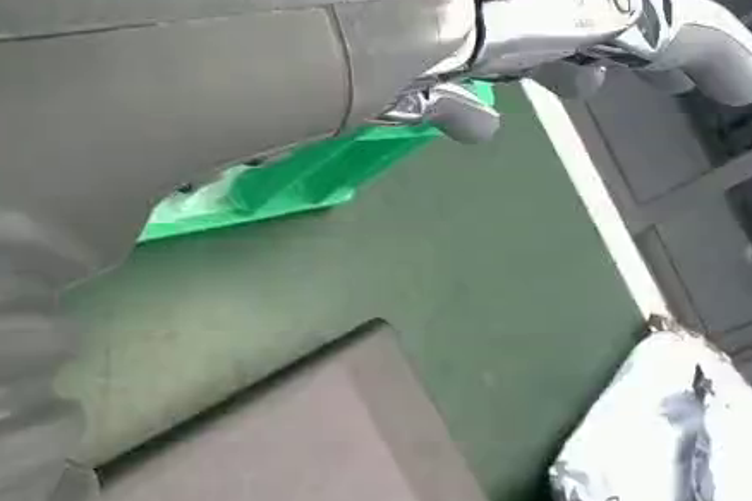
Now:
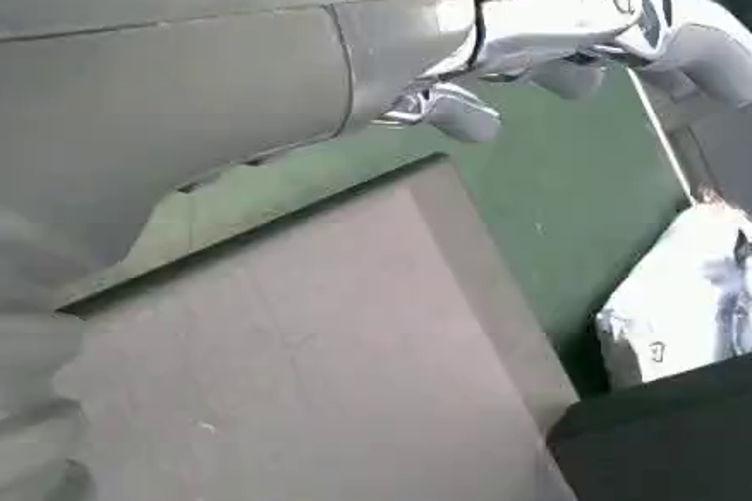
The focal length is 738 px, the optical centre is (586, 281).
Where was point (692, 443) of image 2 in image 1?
out of view
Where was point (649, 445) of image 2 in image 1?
out of view
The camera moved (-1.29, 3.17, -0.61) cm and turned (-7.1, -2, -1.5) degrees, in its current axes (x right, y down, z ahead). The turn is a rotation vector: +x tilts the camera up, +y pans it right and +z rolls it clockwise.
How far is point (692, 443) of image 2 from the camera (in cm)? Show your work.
Same point in image 1: out of view, so can't triangulate
Estimated depth ≈ 28.4 cm
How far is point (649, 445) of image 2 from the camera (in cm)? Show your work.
Same point in image 1: out of view, so can't triangulate
Estimated depth ≈ 29.3 cm
